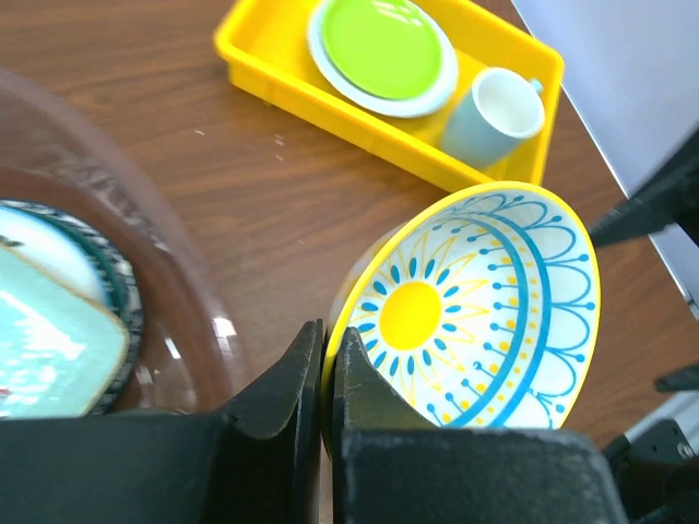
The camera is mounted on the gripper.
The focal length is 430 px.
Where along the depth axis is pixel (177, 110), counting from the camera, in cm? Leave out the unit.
44.3
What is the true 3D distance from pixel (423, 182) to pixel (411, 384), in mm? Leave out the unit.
436
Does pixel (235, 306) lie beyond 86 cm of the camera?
No.
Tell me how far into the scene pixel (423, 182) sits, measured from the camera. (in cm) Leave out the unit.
50.5
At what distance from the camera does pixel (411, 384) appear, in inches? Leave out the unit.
3.6
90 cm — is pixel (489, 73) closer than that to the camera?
Yes.
